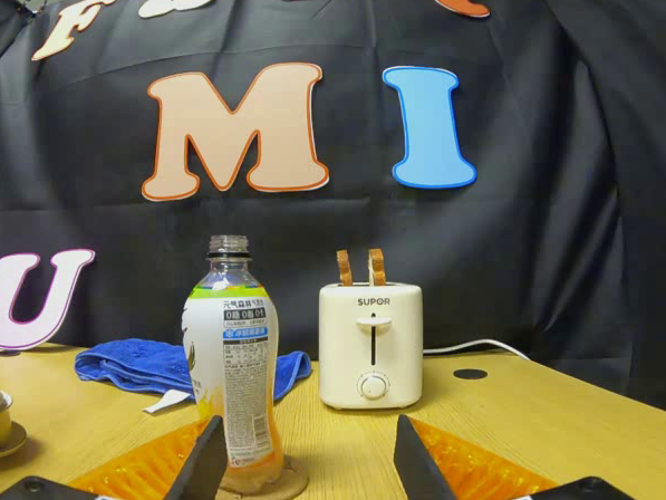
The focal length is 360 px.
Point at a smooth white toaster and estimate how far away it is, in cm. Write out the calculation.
Position in the image: (368, 315)
Edges: (319, 346), (422, 346)
Apparent size = 422 - 319 = 103 px
Real size ≈ 12.5 cm
Depth = focal length × real size / apparent size = 360 × 12.5 / 103 = 43.7 cm
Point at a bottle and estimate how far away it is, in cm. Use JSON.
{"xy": [230, 315], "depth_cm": 21.2}
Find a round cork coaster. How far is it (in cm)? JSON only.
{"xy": [289, 486], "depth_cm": 24.1}
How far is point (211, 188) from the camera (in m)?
0.714
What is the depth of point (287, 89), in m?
0.693
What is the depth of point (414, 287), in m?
0.418
